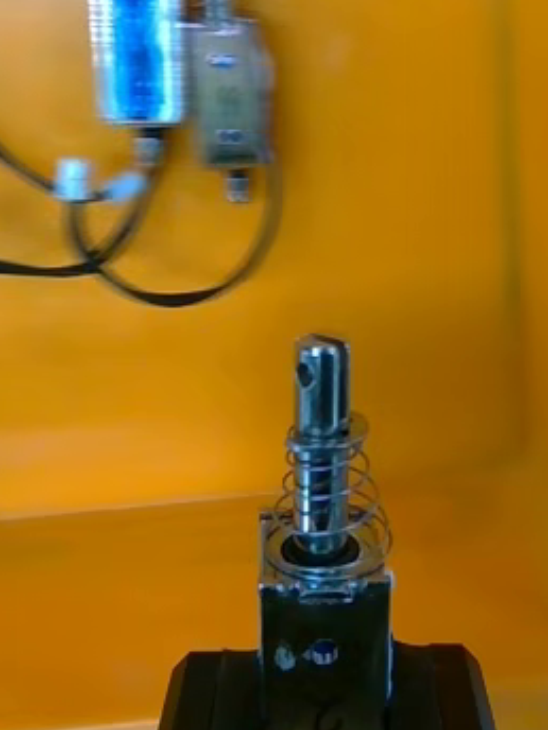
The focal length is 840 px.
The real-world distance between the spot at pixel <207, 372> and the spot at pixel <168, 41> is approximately 3.3 inches.
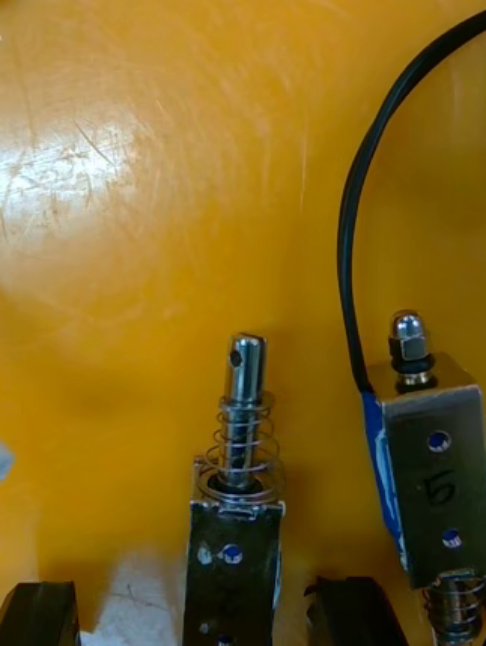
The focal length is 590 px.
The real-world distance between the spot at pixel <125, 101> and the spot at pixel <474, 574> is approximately 3.4 inches.
